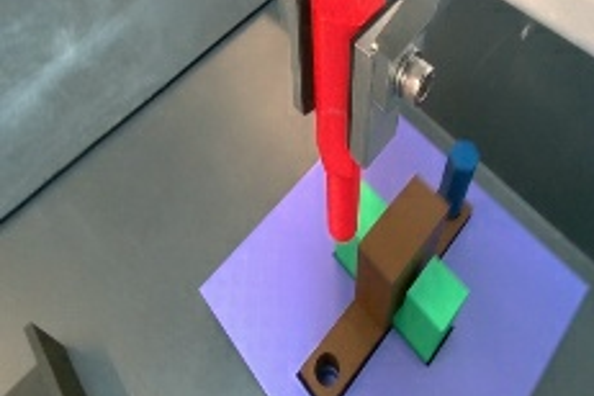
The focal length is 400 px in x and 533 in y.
What would the green block at (428, 312) measure tip to tip? Answer in metres. Answer: 0.056 metres
What is the depth value of the green block at (428, 312)? Answer in metres. Answer: 0.265 metres
